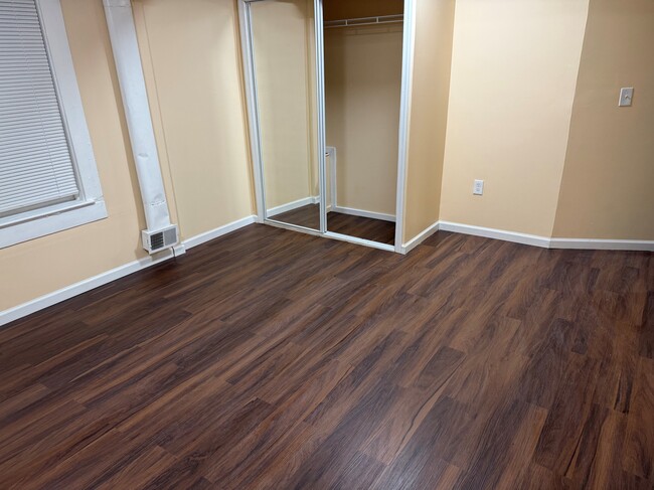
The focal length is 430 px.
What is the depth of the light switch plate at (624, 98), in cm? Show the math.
Endpoints: (627, 87), (624, 106)
Actual size ≈ 14.2 cm
Size in the image = √((627 - 624)² + (106 - 87)²) = 19 px
Depth = focal length × actual size / size in the image = 430 × 14.2 / 19 = 321.4 cm
